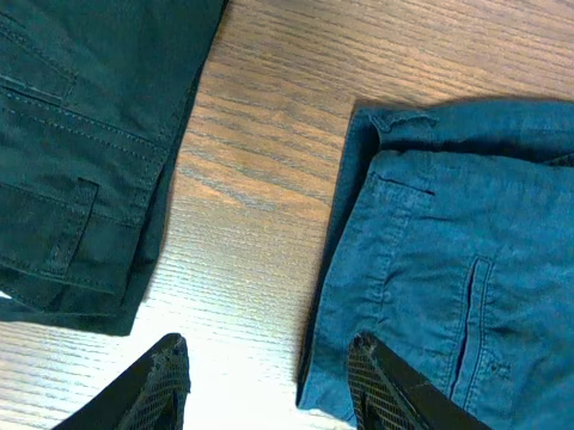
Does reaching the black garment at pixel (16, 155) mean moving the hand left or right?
left
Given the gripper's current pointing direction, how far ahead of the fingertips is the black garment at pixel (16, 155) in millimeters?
122
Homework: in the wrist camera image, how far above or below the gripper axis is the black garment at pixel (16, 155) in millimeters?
12 up
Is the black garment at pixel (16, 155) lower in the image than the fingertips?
no
